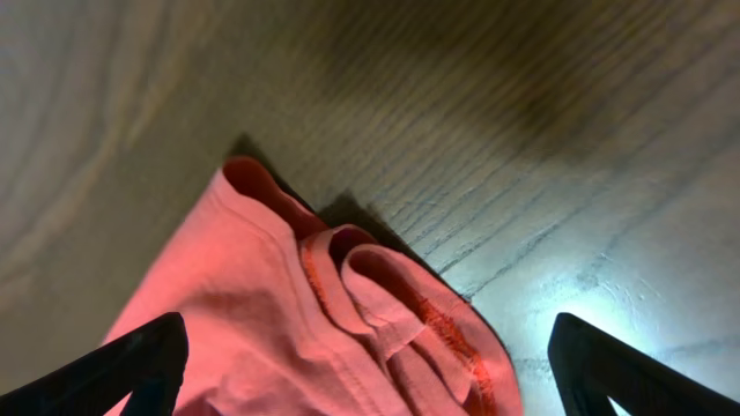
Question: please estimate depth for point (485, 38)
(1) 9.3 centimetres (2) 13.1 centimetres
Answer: 2

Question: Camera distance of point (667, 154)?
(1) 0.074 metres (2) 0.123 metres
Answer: 2

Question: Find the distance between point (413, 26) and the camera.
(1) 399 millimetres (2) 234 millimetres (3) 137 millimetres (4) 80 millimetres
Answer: 3

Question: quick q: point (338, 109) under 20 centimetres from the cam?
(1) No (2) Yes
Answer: 2

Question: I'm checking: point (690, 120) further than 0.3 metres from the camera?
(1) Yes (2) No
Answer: 2

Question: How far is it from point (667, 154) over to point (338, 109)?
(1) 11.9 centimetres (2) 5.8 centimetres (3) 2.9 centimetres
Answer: 1

